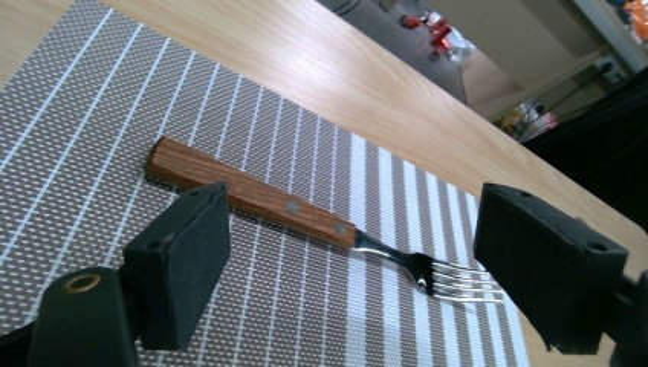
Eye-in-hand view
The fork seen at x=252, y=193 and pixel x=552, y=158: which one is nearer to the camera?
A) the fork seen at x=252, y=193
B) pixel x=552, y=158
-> A) the fork seen at x=252, y=193
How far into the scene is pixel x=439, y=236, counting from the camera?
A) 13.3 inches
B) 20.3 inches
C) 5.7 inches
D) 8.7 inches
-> D) 8.7 inches
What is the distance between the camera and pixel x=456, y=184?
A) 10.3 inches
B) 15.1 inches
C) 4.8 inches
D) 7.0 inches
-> A) 10.3 inches
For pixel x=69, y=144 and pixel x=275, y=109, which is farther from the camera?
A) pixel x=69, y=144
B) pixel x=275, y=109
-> B) pixel x=275, y=109
